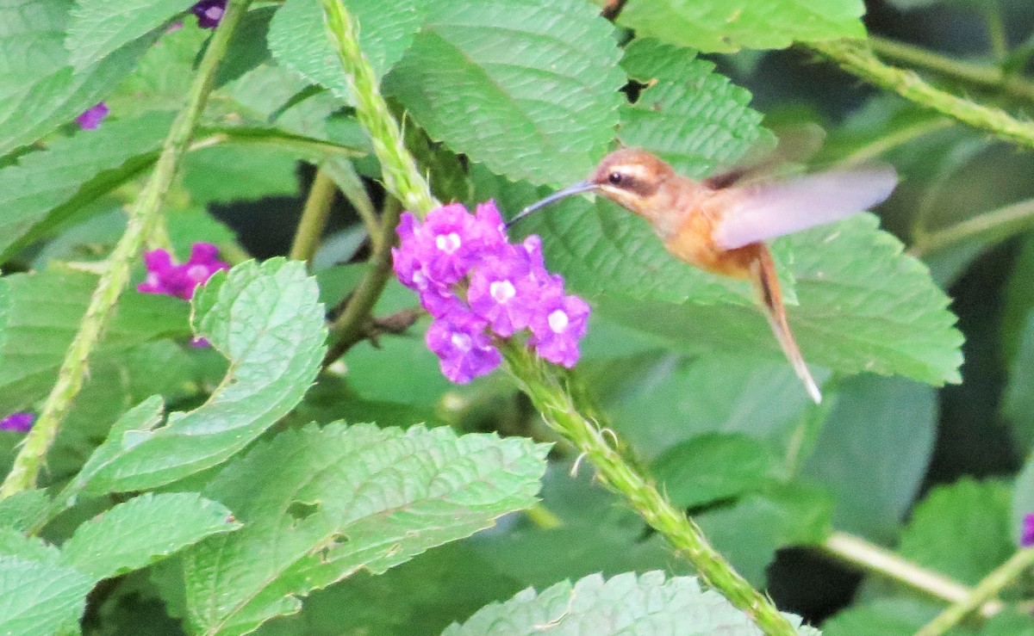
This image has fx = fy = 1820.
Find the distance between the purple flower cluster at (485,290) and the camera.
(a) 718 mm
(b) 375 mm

b

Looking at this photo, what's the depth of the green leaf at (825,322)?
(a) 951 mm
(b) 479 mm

b

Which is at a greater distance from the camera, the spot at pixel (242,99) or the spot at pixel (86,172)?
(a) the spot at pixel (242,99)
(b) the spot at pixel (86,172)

a

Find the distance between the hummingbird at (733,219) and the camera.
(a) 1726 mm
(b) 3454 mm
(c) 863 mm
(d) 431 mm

d

